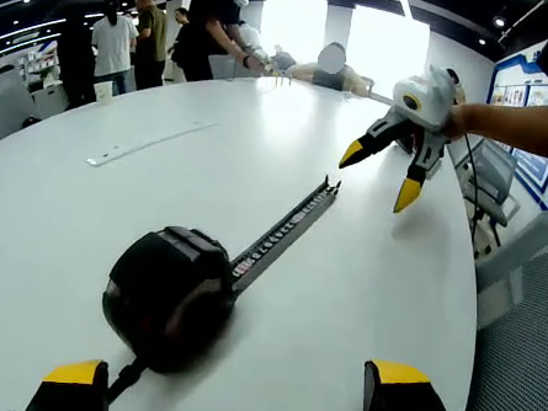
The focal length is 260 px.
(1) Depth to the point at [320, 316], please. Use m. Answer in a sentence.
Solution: The distance from the camera to the point at [320, 316] comes out to 0.210 m.
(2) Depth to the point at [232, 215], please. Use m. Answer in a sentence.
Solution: The distance from the camera to the point at [232, 215] comes out to 0.306 m.
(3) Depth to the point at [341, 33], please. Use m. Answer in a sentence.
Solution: The distance from the camera to the point at [341, 33] comes out to 4.744 m.
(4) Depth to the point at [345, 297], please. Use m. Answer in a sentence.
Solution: The distance from the camera to the point at [345, 297] comes out to 0.232 m.
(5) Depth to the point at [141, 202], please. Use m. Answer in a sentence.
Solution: The distance from the camera to the point at [141, 202] comes out to 0.302 m.
